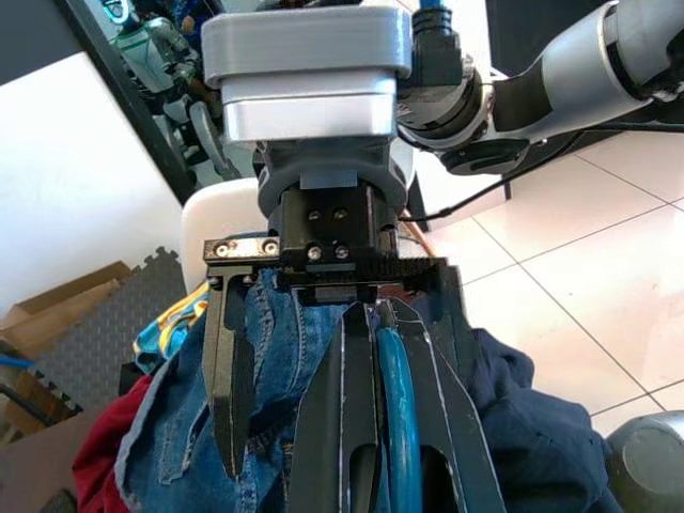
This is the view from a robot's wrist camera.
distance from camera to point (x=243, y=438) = 15.3 cm
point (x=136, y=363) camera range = 82.8 cm
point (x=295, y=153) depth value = 15.0 cm
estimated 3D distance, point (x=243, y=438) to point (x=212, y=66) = 12.1 cm
